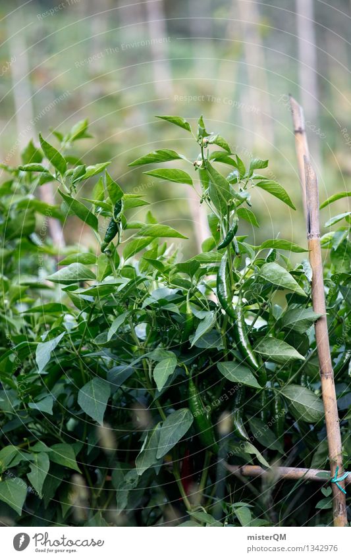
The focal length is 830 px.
Question: If I'm looking through this camera, how far away is the green chili pepper located at (x=243, y=336), in cm?
Answer: 123

Question: Before I pick it up, is the bamboo stake located at (x=323, y=343) wider than 3 cm? True or false?
Answer: false

Question: Width across the green chili pepper located at (x=243, y=336), please. I need it in cm.
Answer: 2

Question: How wide is the dark green pepper pod located at (x=201, y=419), so I know how far to open the claw, in cm?
Answer: 2

Question: In the actual world, the bamboo stake located at (x=323, y=343) is how far from the dark green pepper pod located at (x=201, y=419), in cm?
Answer: 22

